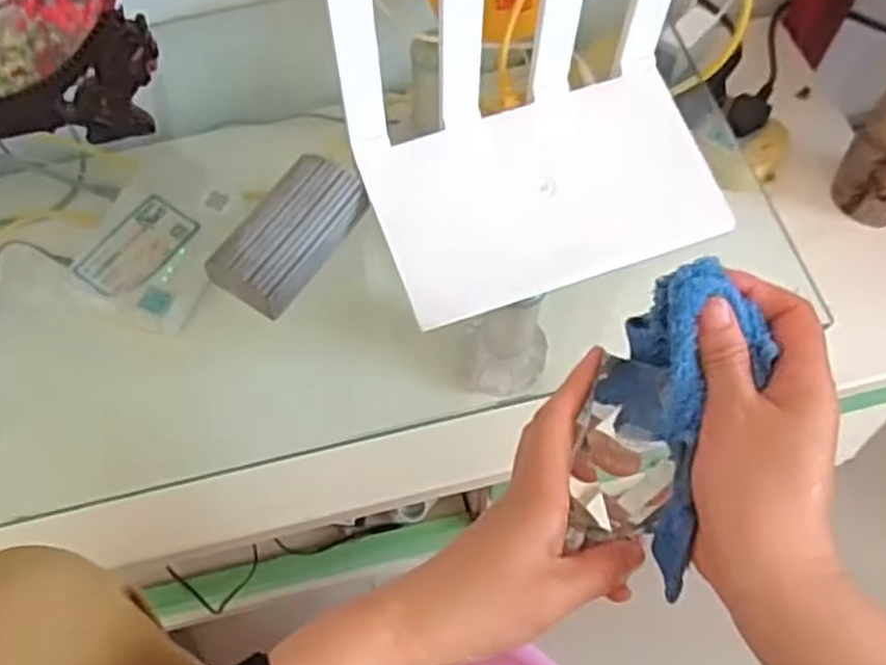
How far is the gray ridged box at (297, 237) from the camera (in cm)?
52.5
